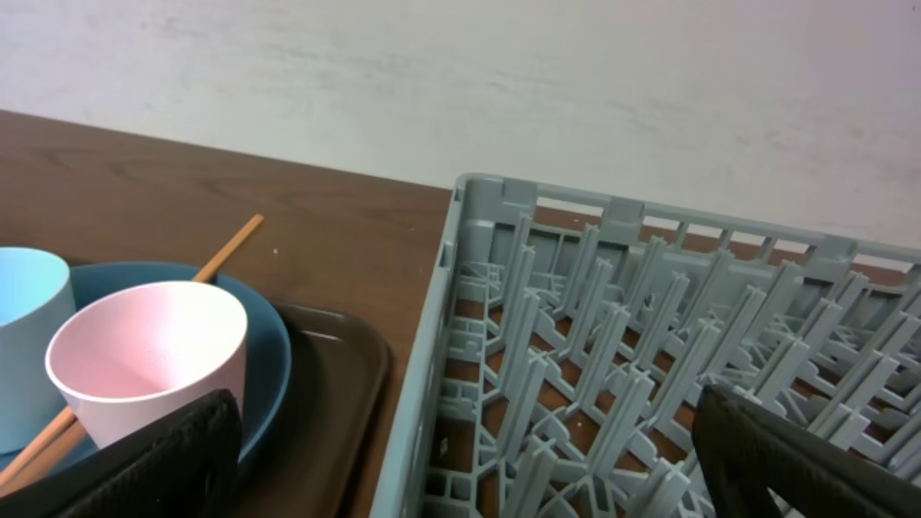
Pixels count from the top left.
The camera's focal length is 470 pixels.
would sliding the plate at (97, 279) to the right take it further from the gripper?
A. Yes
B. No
B. No
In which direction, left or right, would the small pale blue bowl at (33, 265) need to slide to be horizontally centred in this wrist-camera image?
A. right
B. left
A. right
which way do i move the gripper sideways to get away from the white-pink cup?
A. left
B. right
B. right
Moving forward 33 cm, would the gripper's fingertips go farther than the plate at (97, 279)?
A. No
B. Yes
B. Yes
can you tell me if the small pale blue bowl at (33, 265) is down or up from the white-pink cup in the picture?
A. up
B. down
A. up
